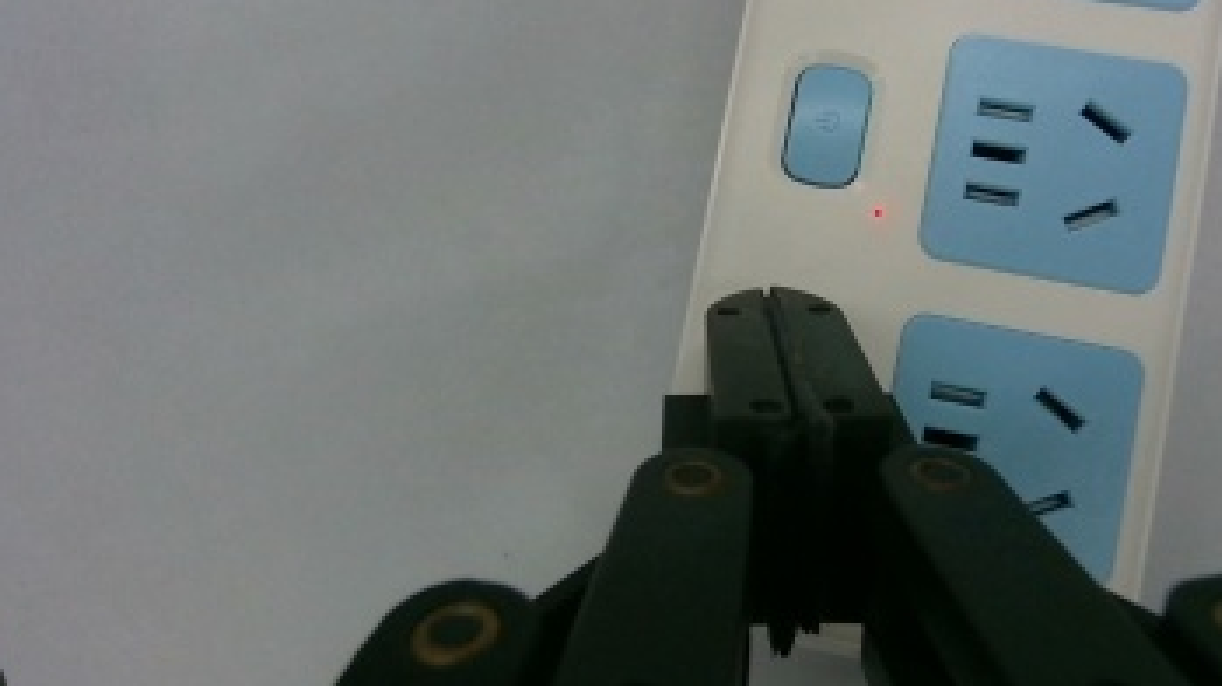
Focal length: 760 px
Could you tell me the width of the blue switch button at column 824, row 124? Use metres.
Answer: Approximately 0.011 metres.
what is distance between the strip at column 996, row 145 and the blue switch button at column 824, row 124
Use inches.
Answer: Estimated: 1.0 inches.
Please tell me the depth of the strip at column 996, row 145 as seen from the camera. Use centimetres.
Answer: Approximately 11.1 centimetres.
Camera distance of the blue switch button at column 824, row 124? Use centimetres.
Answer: Its depth is about 11.3 centimetres.
